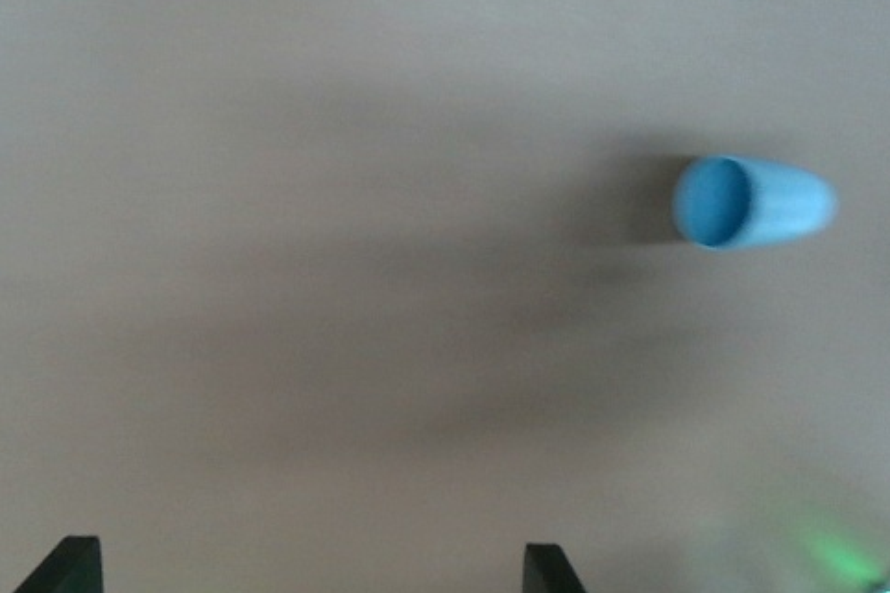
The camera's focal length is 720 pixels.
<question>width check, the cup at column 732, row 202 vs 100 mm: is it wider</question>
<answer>No.</answer>
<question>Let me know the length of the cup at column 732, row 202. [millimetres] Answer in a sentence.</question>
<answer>Based on the photo, the length of the cup at column 732, row 202 is estimated at 141 mm.</answer>
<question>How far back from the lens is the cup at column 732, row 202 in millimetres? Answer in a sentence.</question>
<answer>Along the camera's viewing axis, the cup at column 732, row 202 is 623 mm out.</answer>
